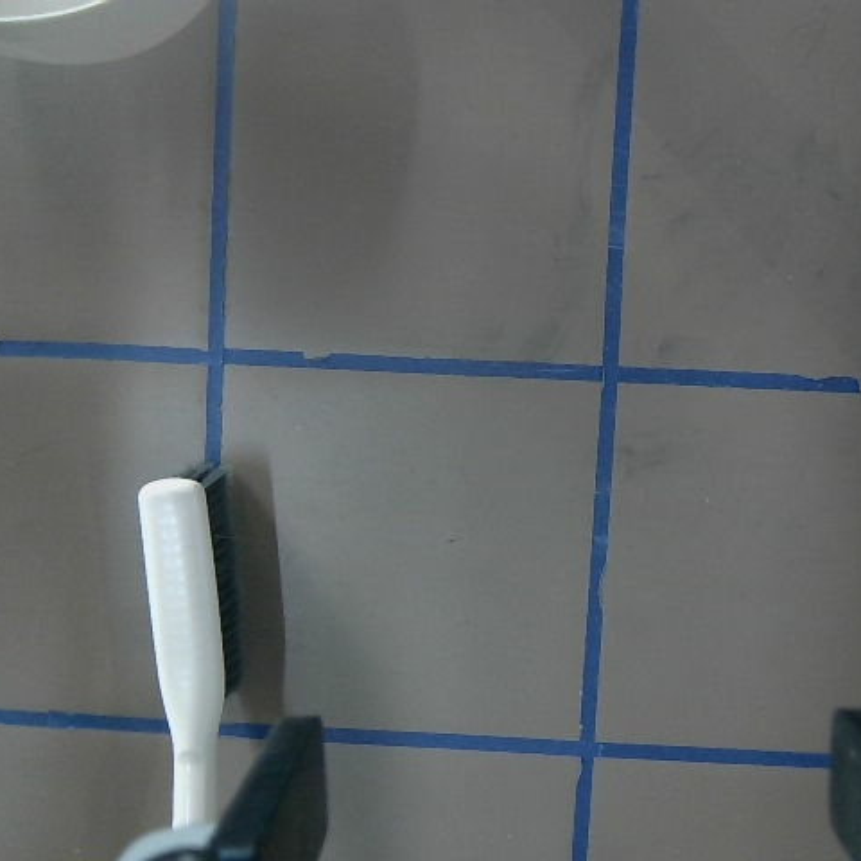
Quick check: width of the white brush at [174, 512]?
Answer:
Approximately 0.035 metres.
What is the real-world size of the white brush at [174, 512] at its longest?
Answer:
It measures roughly 0.199 metres.
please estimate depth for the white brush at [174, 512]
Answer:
That's 0.464 metres.
